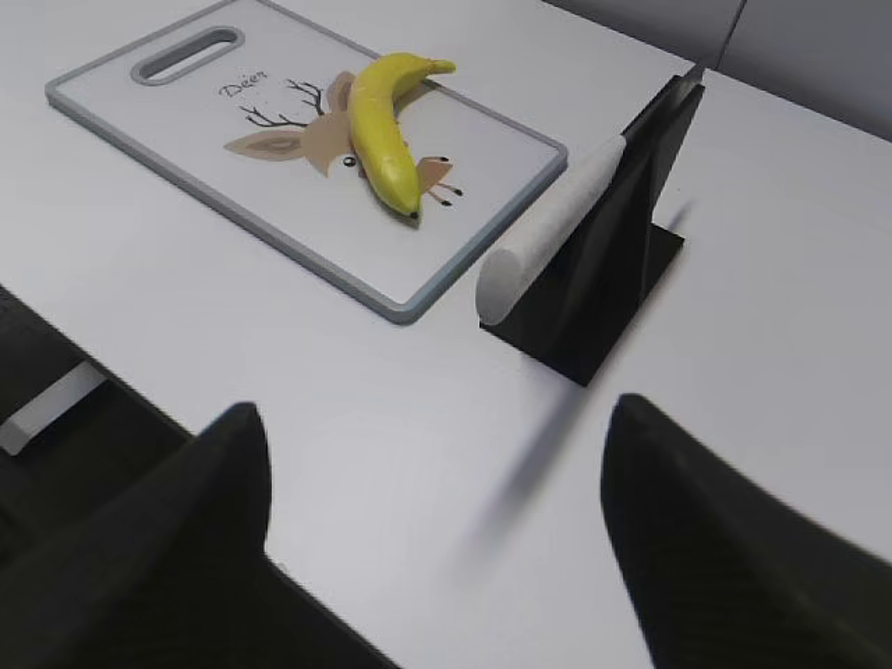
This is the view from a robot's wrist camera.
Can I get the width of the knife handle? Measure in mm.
To grasp the knife handle, the gripper must open about 22 mm.
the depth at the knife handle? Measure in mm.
The estimated depth of the knife handle from the camera is 288 mm.
